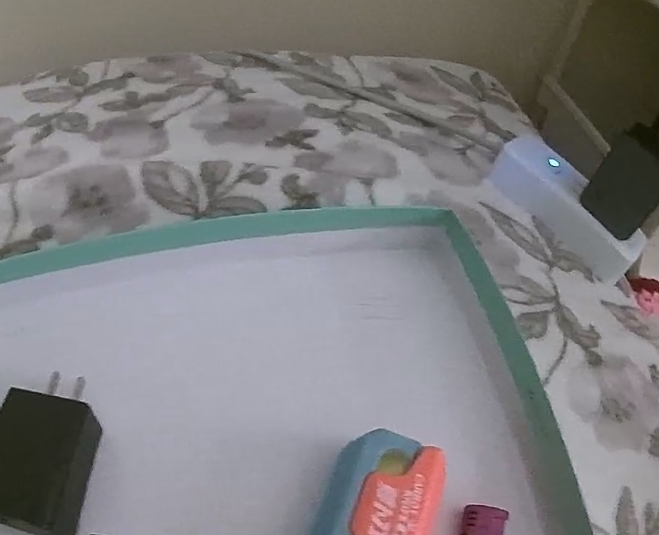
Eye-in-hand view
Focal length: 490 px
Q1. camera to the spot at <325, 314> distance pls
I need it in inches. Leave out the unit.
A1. 9.0

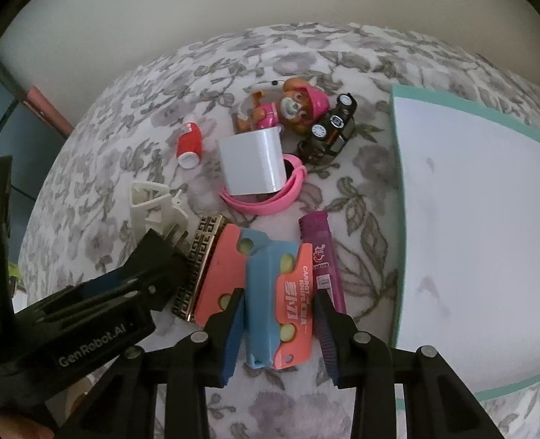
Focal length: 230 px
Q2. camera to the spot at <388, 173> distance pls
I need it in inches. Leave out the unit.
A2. 6.0

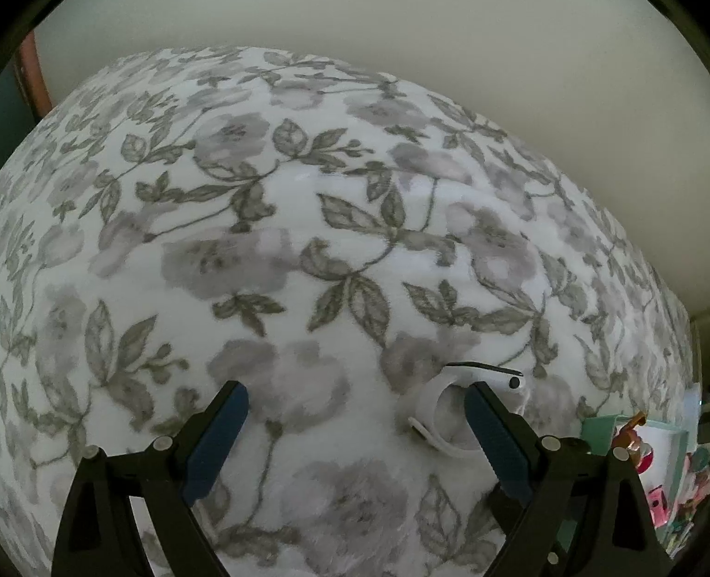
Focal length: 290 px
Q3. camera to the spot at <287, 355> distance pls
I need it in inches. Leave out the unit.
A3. 5.1

